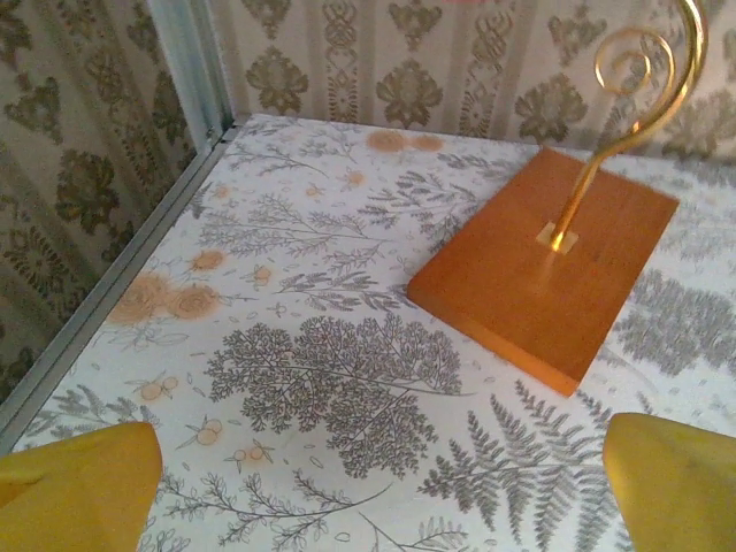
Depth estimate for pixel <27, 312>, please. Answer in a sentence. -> Measured from the camera, pixel <27, 312> is 31.5 cm away.
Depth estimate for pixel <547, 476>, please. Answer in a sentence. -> Measured from the camera, pixel <547, 476> is 23.6 cm away.
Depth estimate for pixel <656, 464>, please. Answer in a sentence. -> Measured from the camera, pixel <656, 464> is 7.7 cm away.
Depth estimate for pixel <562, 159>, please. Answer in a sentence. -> Measured from the camera, pixel <562, 159> is 39.4 cm away.
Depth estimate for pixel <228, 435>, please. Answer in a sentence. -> Measured from the camera, pixel <228, 435> is 25.1 cm away.
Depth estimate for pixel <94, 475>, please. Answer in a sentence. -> Measured from the camera, pixel <94, 475> is 7.5 cm away.
